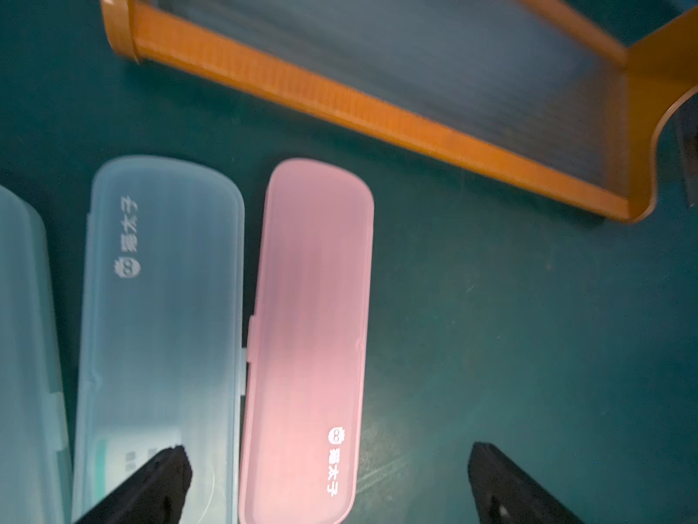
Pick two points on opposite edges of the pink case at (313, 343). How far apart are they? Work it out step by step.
True size ≈ 7.5 cm
Edges: (247, 339), (365, 347)
Size in pixels = √((365 - 247)² + (347 - 339)²) = 118 px
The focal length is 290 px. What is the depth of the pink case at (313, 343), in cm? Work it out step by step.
Distance = focal length × true size / size in pixels = 290 × 7.5 / 118 = 18.4 cm
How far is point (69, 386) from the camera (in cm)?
14.7
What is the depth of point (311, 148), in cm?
20.3
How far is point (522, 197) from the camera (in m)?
0.284
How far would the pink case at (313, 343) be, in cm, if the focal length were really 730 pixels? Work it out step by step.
Distance = focal length × true size / size in pixels = 730 × 7.5 / 118 = 46.4 cm
